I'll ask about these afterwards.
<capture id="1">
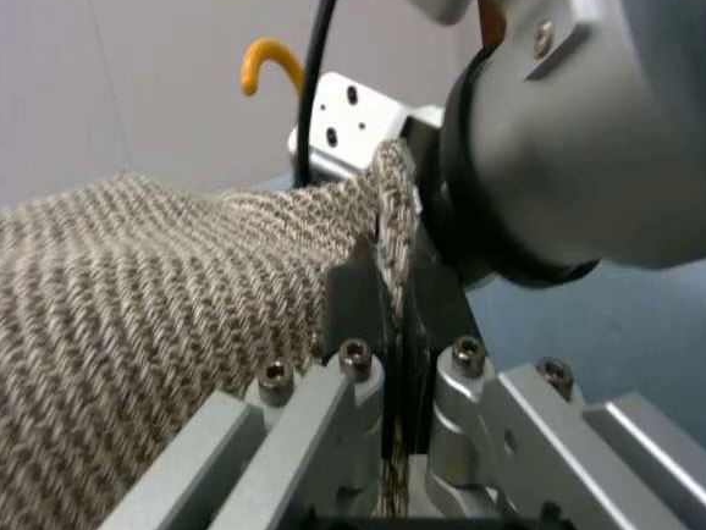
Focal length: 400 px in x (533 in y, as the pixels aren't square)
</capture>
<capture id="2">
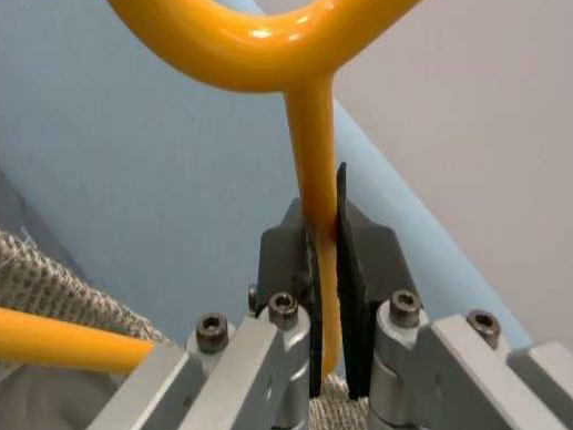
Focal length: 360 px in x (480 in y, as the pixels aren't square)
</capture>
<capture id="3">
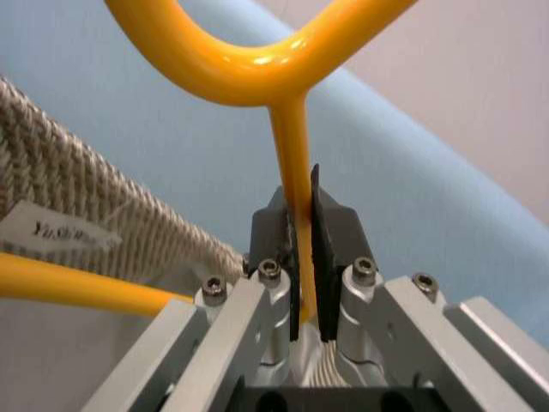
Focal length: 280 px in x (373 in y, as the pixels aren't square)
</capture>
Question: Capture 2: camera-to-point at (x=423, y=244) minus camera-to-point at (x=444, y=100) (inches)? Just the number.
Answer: -2.9

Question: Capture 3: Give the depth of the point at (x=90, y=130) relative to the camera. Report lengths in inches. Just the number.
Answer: 23.8

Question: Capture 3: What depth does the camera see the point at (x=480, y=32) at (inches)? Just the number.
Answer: 18.8

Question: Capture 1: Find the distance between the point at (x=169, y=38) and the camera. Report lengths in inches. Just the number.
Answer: 26.8

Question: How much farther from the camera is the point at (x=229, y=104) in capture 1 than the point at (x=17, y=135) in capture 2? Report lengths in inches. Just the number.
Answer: 7.2

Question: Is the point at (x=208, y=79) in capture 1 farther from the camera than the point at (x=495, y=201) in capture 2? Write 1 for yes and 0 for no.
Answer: 1

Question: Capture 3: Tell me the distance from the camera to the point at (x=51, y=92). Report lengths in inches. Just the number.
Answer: 23.9

